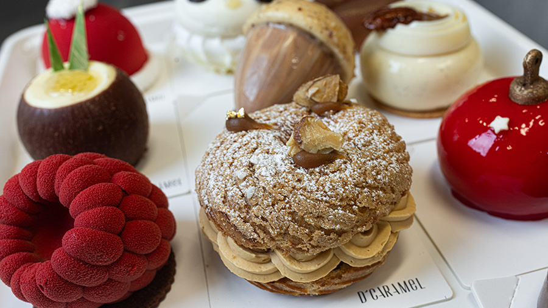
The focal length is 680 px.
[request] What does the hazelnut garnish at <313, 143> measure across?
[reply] I'd put it at 18 mm.
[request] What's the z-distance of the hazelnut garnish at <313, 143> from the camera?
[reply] The depth is 238 mm.
